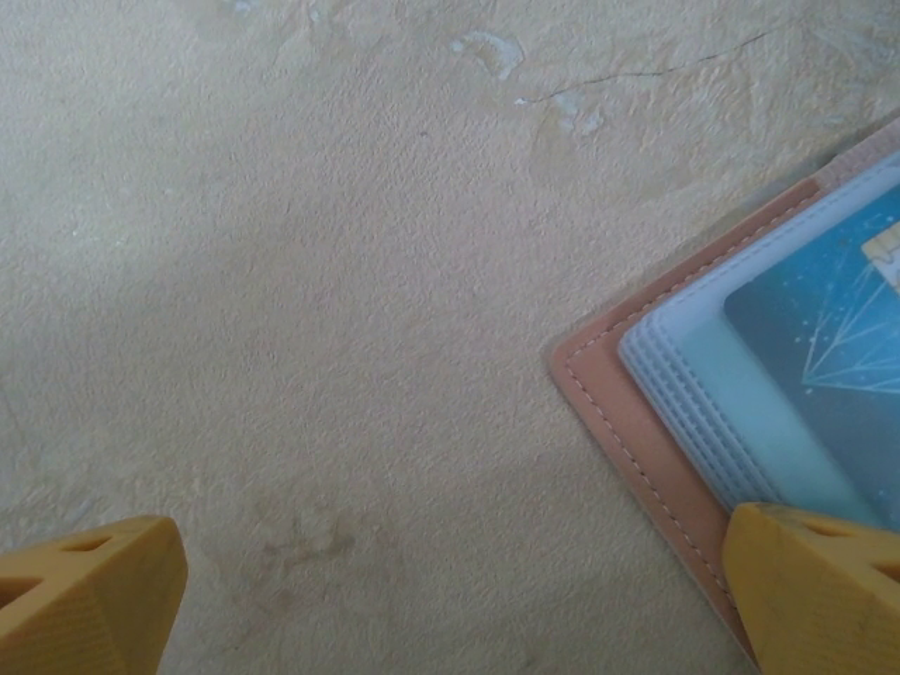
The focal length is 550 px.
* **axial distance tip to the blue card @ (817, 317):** 11 mm
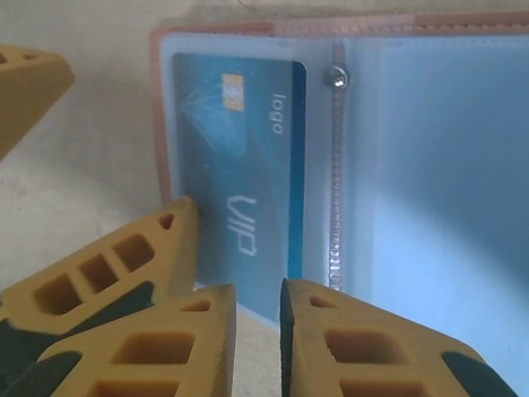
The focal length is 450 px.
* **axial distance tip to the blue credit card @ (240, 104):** 58 mm
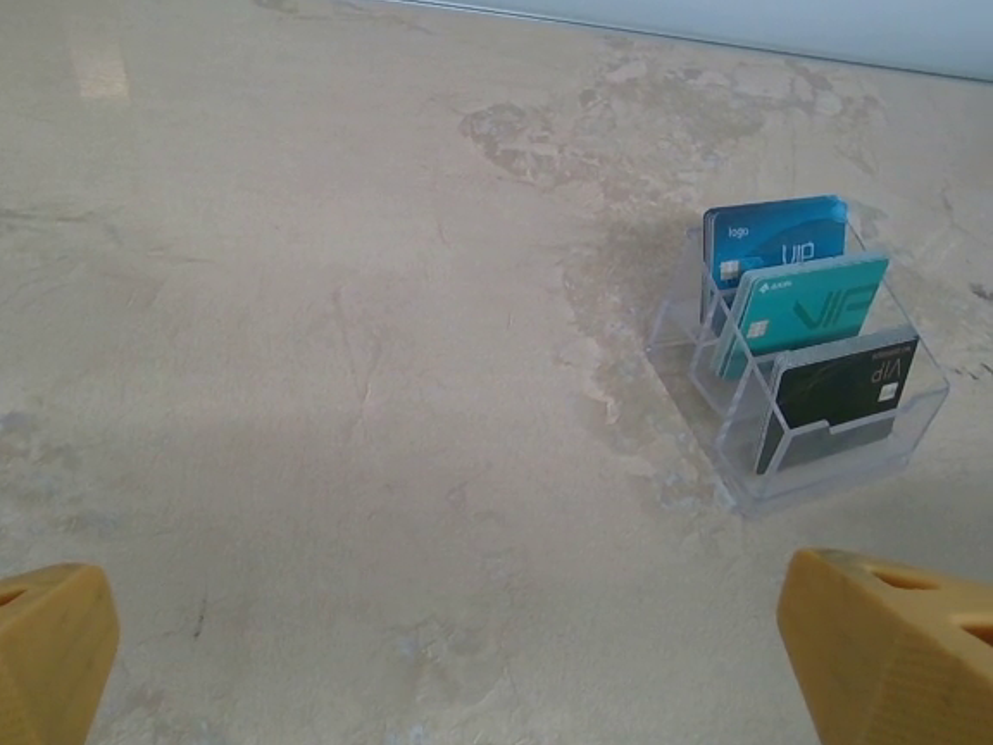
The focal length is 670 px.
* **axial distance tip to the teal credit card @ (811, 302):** 221 mm
